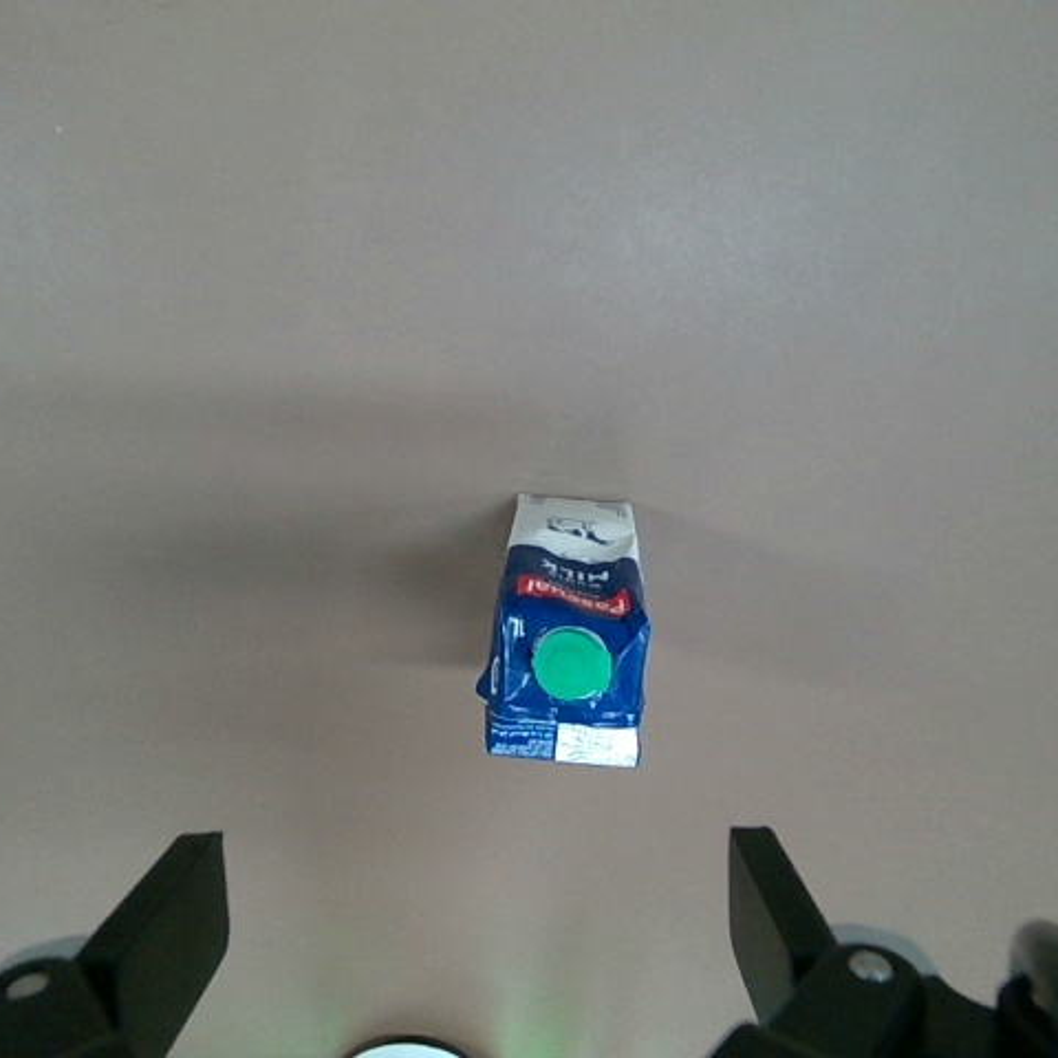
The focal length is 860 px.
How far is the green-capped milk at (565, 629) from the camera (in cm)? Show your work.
Real span ≈ 7.0 cm
Opposite edges: (494, 624), (648, 636)
Apparent span = √((648 - 494)² + (636 - 624)²) = 154 px
Distance = focal length · real span / apparent span = 860 · 7.0 / 154 = 39.1 cm
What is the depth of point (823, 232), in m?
0.522
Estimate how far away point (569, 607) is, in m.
0.394
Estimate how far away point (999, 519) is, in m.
0.565
